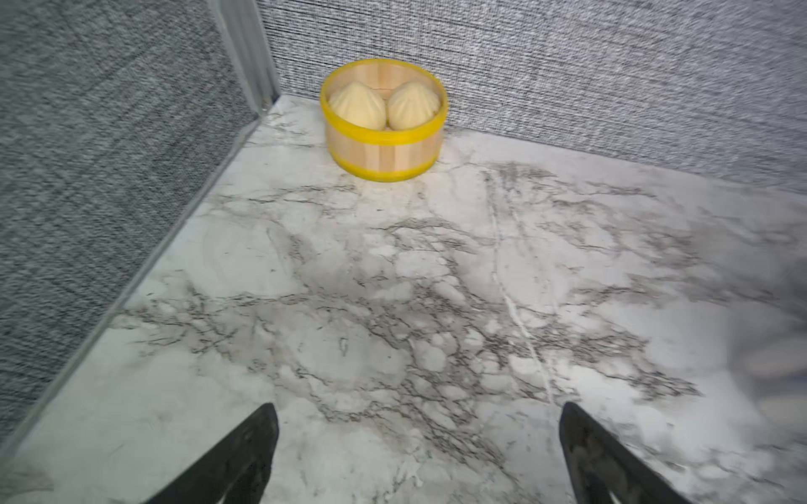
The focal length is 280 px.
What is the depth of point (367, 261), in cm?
29.8
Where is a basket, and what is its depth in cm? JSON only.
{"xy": [382, 156], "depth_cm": 32.9}
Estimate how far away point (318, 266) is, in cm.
28.9
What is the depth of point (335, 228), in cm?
31.4
